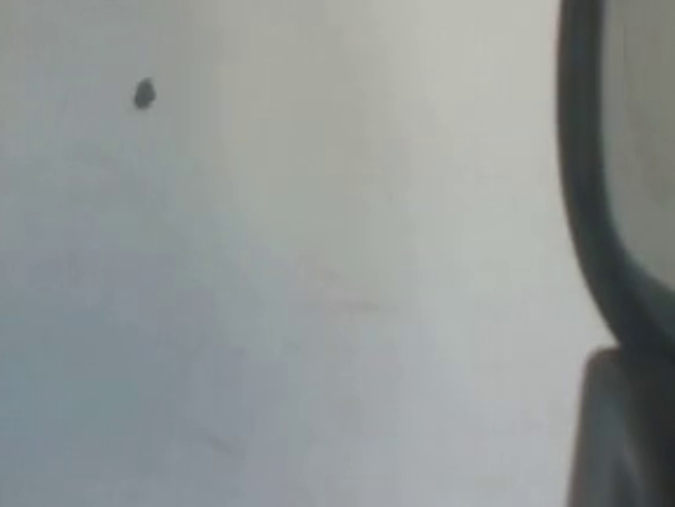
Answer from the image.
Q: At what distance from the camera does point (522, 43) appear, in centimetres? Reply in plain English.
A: From the lens, point (522, 43) is about 20.8 cm away.
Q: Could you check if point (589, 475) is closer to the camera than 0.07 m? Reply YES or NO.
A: NO.
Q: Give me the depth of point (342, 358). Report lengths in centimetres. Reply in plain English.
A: Relative to the camera, point (342, 358) sits at a depth of 21.4 cm.
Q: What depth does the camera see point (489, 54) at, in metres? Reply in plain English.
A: The camera sees point (489, 54) at a depth of 0.208 m.
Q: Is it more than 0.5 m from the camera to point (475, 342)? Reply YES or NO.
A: NO.
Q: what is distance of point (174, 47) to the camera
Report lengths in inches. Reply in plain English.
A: The distance between the lens and point (174, 47) is 8.2 in.
